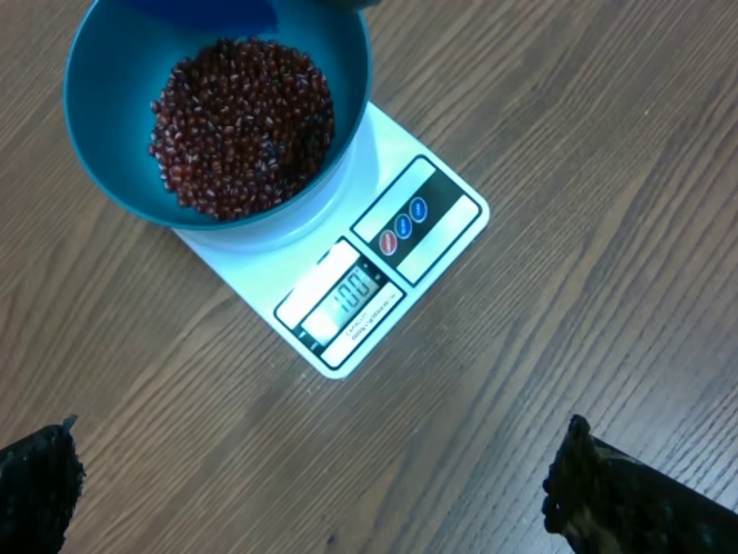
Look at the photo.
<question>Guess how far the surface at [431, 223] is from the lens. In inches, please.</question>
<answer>12.8 inches</answer>
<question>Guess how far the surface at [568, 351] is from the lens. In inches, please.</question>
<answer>12.9 inches</answer>
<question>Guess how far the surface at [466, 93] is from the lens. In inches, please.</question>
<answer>14.0 inches</answer>
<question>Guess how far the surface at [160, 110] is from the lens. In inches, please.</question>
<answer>12.3 inches</answer>
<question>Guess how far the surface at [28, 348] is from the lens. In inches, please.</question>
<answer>13.3 inches</answer>
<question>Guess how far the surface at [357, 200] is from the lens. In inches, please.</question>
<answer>12.8 inches</answer>
